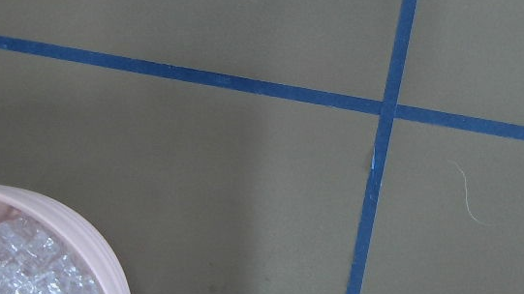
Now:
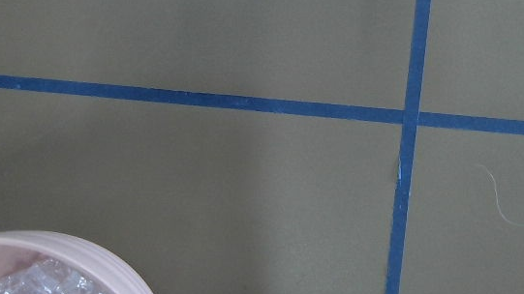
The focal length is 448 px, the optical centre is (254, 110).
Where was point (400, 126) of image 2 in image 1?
[377, 117]
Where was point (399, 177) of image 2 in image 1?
[372, 167]
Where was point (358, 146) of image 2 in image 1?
[335, 133]
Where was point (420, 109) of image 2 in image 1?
[398, 102]
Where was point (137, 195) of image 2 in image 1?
[112, 164]
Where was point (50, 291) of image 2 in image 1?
[16, 249]
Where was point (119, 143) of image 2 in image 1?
[99, 111]
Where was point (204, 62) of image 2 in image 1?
[190, 37]
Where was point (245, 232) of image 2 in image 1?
[216, 209]
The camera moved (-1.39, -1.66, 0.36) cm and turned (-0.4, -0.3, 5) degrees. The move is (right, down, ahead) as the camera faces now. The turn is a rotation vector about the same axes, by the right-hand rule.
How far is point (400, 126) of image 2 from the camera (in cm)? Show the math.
Match in image 1: (377, 117)
Lens distortion: small
With the camera's turn undone = (377, 117) rotated by (0.4, 0.3, -5) degrees = (380, 103)
Shift in y = 103 - 126 = -23 px
Pixels from centre = 103 - 110 = -7 px
Depth = (focal length * move down - pixels from centre * move ahead) / shift = (448 * (-1.66) - (-7) * 0.36) / (-23) = (-743.68 - (-2.52)) / (-23) = -741.16 / (-23) = 32.2 cm
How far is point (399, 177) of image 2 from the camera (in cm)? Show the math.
Match in image 1: (372, 167)
Lens distortion: small
With the camera's turn undone = (372, 167) rotated by (0.4, 0.3, -5) degrees = (379, 153)
Shift in y = 153 - 177 = -24 px
Pixels from centre = 153 - 110 = 43 px
Depth = (focal length * move down - pixels from centre * move ahead) / shift = (448 * (-1.66) - 43 * 0.36) / (-24) = (-743.68 - 15.48) / (-24) = -759.16 / (-24) = 31.6 cm
